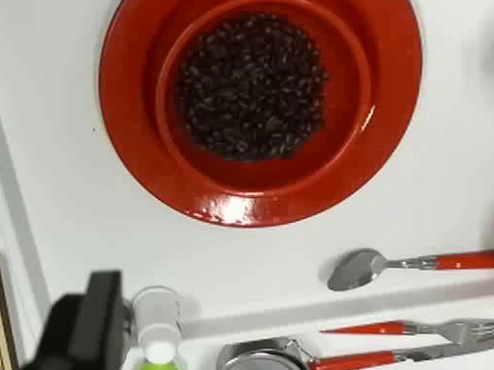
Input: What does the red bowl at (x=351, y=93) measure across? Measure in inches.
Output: 6.7
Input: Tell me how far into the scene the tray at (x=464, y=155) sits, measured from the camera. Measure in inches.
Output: 25.4
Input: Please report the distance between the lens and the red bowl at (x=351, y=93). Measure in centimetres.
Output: 57.8
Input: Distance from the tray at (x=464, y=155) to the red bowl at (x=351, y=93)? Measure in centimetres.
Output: 14.1
